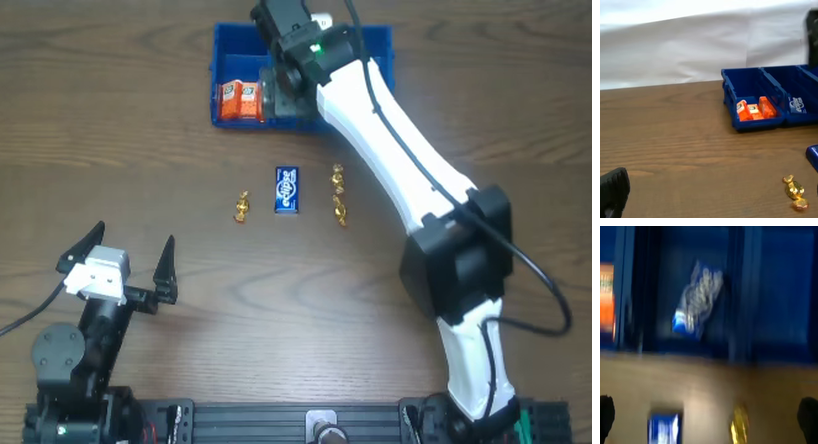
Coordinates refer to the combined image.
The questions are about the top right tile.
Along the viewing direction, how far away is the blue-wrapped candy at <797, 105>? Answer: 439 mm.
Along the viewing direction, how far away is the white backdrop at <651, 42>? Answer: 544 mm.
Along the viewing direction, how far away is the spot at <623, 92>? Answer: 577 mm.
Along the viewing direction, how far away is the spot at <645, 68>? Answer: 580 mm.
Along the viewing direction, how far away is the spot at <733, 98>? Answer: 377 mm.
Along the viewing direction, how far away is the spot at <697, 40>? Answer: 554 mm.
